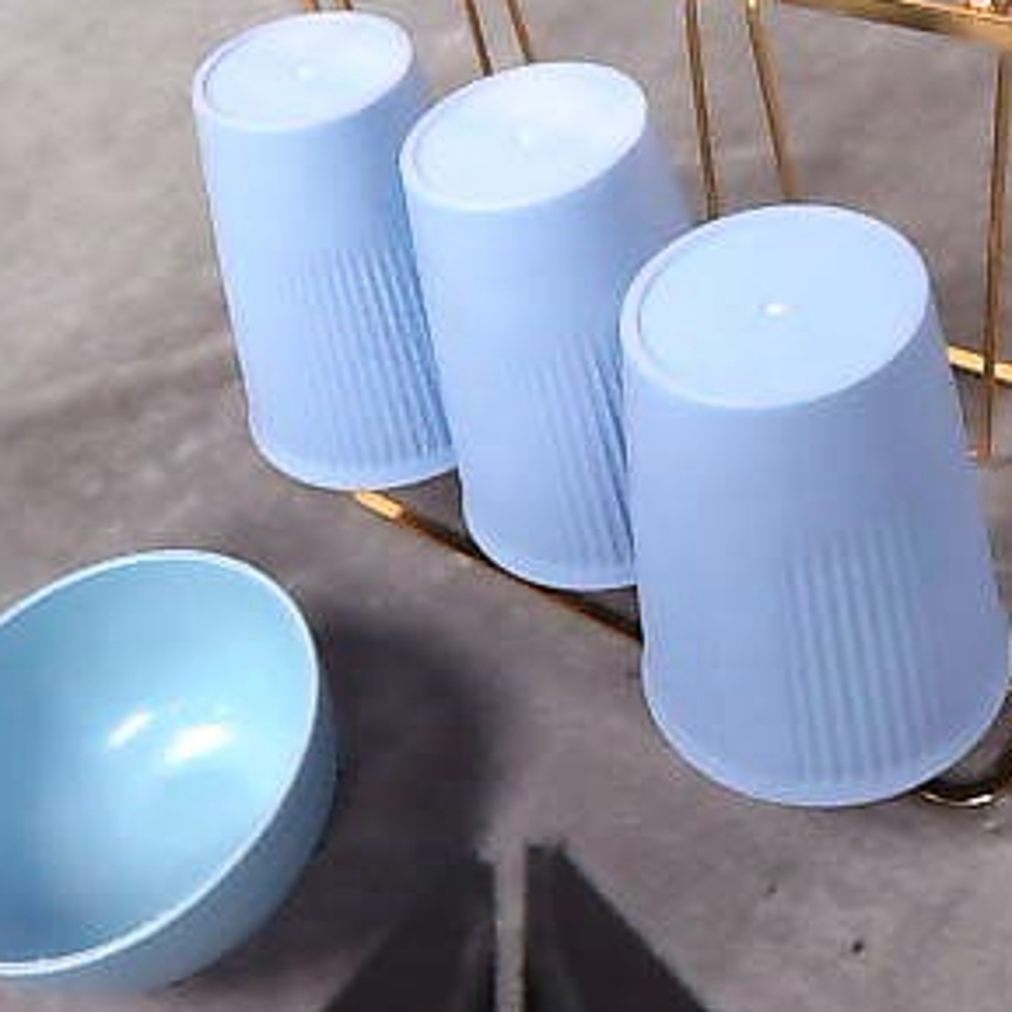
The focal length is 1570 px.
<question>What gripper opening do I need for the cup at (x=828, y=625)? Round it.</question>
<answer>I'd say 6 centimeters.</answer>
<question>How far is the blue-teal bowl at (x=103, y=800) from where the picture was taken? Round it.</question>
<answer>I'd say 44 centimeters.</answer>
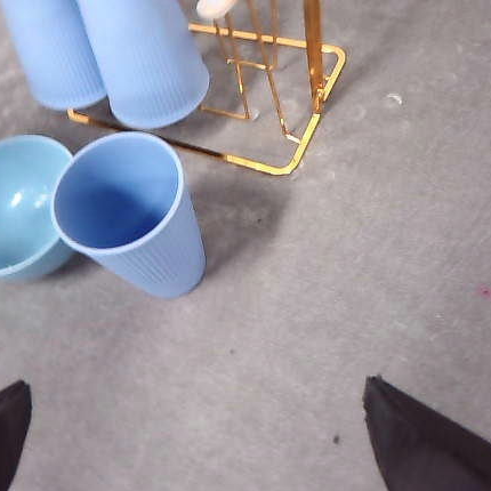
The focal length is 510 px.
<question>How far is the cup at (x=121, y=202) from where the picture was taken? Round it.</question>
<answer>I'd say 35 centimeters.</answer>
